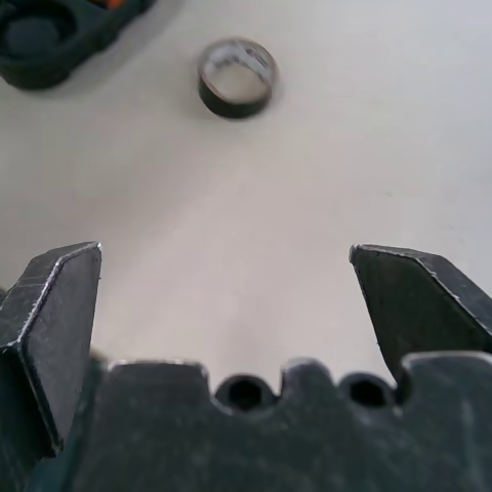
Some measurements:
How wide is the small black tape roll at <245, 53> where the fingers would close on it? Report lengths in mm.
48 millimeters
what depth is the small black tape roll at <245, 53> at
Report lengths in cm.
25.0 centimeters
